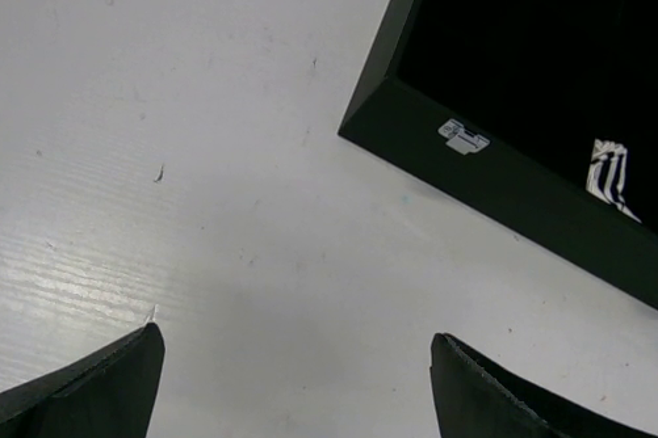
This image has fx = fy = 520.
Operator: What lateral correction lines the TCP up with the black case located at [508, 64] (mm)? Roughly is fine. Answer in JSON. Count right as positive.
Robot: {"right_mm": 149}
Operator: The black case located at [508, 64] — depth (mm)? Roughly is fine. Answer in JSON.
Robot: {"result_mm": 389}
